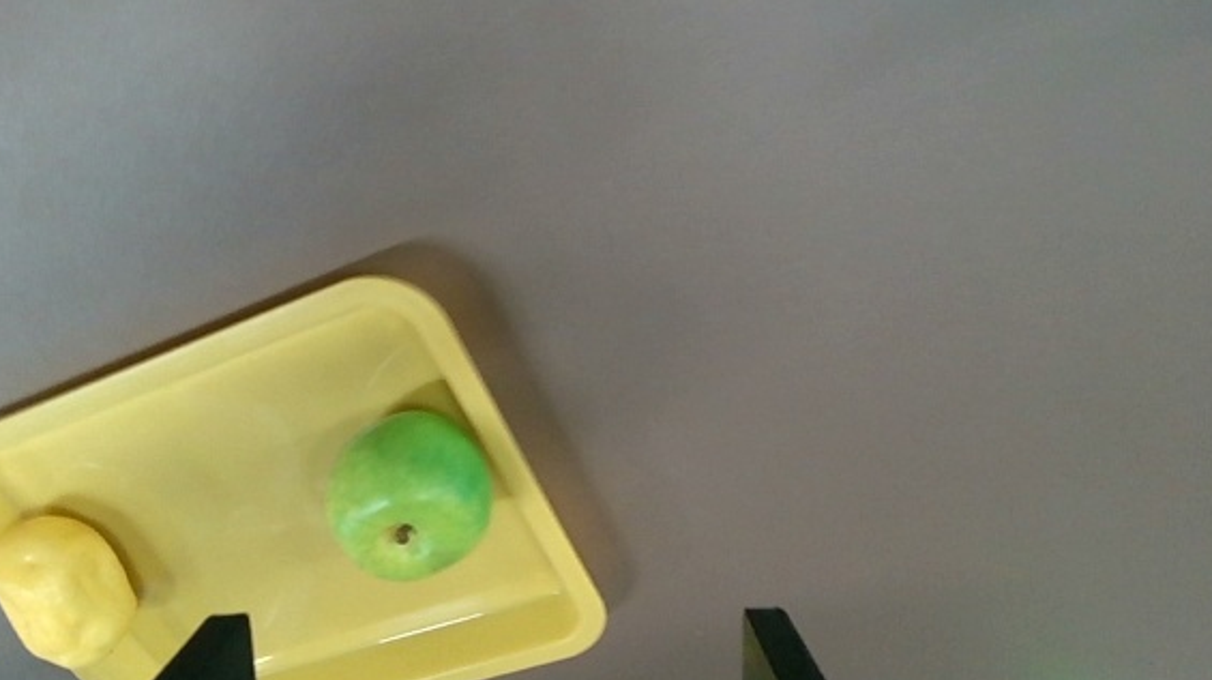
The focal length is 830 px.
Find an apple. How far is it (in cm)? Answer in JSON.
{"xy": [408, 498], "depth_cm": 39.3}
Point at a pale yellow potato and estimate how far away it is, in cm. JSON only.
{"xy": [56, 578], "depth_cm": 44.6}
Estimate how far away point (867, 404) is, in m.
0.430
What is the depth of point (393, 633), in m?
0.533
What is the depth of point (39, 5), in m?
0.357
